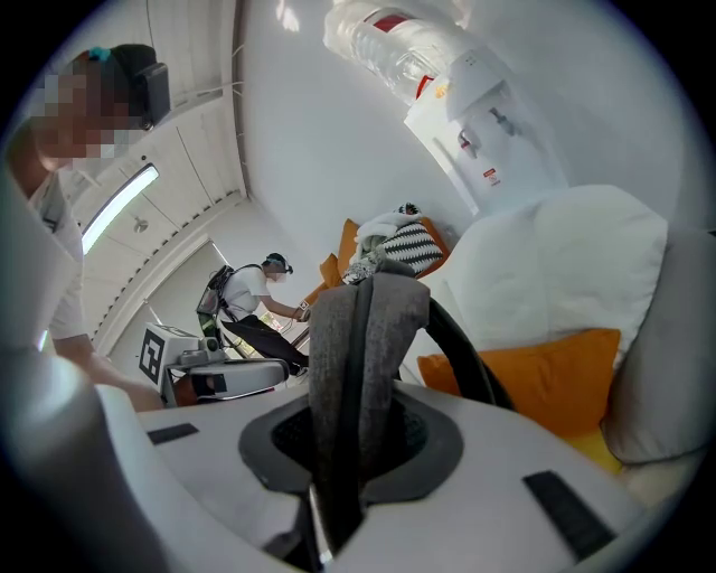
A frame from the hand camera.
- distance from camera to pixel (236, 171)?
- ~184.8 centimetres
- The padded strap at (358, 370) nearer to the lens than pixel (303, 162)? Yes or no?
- yes
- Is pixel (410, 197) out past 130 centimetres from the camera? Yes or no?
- no
